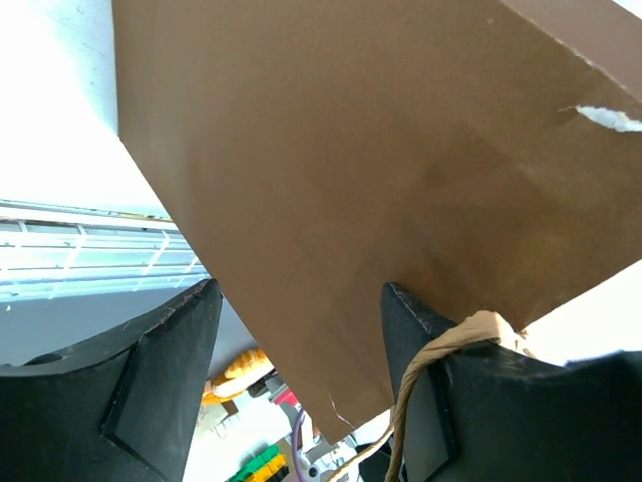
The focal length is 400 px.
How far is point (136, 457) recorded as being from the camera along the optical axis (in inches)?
3.27

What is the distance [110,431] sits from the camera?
72 millimetres

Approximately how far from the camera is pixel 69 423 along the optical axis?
60mm

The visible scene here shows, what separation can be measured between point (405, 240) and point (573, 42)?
0.223 feet

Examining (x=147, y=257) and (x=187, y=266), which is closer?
(x=147, y=257)

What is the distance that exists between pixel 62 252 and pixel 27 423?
14.56 inches

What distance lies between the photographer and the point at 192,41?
0.186 meters

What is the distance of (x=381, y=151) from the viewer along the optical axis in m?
0.125

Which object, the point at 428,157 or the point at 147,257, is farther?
the point at 147,257

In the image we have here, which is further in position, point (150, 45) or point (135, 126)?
point (135, 126)

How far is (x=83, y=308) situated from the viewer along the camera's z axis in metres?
0.452

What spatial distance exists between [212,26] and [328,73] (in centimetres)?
7.2

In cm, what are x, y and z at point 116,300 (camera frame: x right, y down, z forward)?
(-24.3, 6.9, 48.4)

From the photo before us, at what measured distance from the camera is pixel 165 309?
110 millimetres

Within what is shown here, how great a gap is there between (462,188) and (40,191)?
32.4 cm

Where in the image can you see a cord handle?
(405, 390)

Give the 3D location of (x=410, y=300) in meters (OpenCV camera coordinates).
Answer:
(0.029, 0.017, 0.118)

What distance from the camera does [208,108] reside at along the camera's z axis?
199 millimetres
